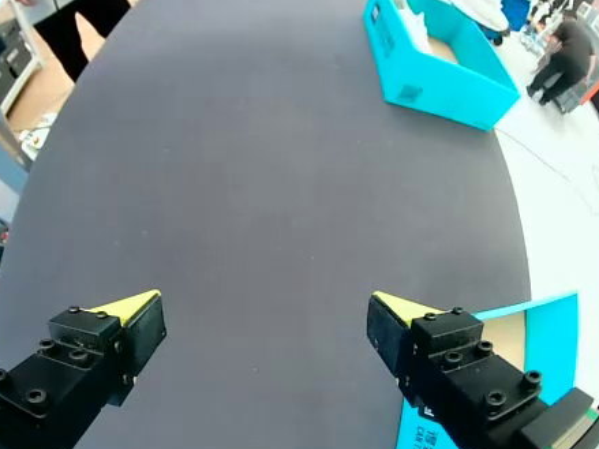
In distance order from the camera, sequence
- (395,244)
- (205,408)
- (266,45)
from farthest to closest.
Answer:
1. (266,45)
2. (395,244)
3. (205,408)

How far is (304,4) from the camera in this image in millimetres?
615

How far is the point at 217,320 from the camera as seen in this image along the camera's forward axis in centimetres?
33.8

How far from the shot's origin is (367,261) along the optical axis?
0.40 meters

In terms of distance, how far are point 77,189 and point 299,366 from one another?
0.42 metres

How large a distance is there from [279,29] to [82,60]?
0.96 meters

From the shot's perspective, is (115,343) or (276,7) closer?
(115,343)

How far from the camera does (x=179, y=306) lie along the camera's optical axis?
333 mm

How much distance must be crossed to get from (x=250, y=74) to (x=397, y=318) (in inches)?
20.30

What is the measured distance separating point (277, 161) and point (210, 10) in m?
0.48

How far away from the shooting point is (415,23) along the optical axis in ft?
1.68

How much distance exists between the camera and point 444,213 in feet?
1.50

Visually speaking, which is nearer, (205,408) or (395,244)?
(205,408)

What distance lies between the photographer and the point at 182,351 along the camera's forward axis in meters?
0.32

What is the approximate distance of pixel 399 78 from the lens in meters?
0.47

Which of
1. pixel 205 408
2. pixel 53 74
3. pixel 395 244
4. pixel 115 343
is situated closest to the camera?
pixel 115 343

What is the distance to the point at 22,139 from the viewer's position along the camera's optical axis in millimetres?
673

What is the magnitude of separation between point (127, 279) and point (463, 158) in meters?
0.63

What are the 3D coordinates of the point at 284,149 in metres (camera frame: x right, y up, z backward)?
(-0.023, 0.117, -0.438)

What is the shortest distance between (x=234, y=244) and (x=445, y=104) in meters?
0.49

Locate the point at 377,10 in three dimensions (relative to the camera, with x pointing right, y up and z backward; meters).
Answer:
(0.206, 0.504, -0.534)

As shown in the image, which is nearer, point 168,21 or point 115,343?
point 115,343

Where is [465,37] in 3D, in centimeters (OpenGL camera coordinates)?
(49.6, 50.3, -58.8)
